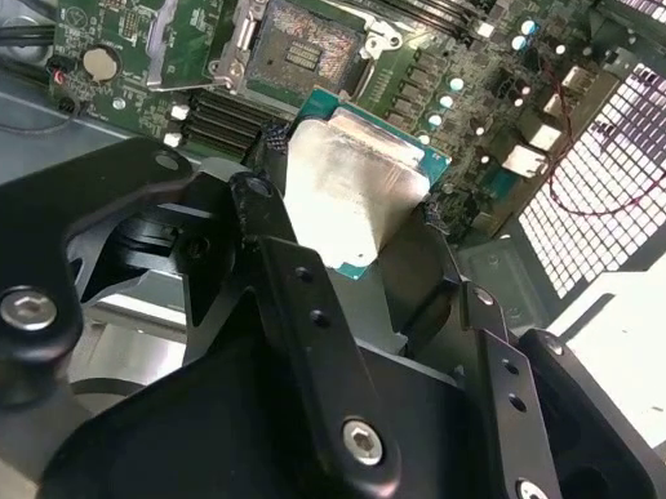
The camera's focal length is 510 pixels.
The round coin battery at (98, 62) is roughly twenty-two millimetres across.
